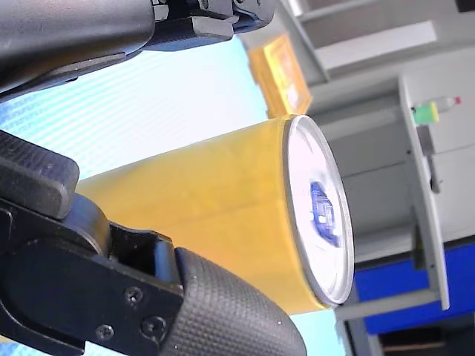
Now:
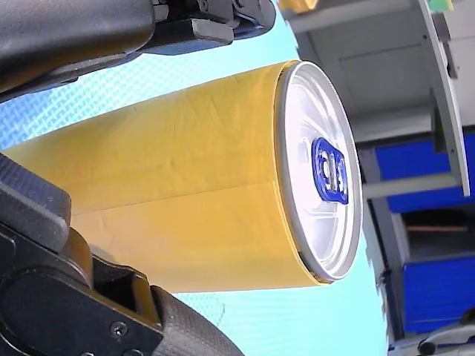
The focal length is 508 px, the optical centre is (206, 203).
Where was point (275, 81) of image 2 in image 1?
[280, 125]
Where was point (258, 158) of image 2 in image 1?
[267, 183]
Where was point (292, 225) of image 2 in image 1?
[296, 241]
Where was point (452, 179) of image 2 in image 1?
[431, 295]
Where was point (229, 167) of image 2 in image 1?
[241, 192]
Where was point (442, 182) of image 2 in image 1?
[421, 299]
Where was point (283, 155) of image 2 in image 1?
[288, 179]
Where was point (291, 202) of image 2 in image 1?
[295, 219]
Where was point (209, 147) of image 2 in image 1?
[223, 178]
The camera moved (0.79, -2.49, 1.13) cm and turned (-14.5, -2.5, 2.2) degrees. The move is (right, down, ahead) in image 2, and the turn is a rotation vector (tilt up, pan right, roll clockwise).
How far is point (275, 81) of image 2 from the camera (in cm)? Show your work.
Same point in image 1: (280, 125)
Lens distortion: too large to triangulate
Depth by eye: about 10.3 cm
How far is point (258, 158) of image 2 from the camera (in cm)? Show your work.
Same point in image 1: (267, 183)
Lens distortion: small
Without the rotation = (267, 183) rotated by (14.5, 2.5, -2.2) degrees = (290, 47)
Shift in y = 47 - 158 = -111 px
Pixels from centre = 47 - 203 = -156 px
Depth = (focal length * move down - pixels from centre * move ahead) / shift = (508 * (-2.49) - (-156) * 1.13) / (-111) = (-1264.92 - (-176.28)) / (-111) = -1088.64 / (-111) = 9.8 cm
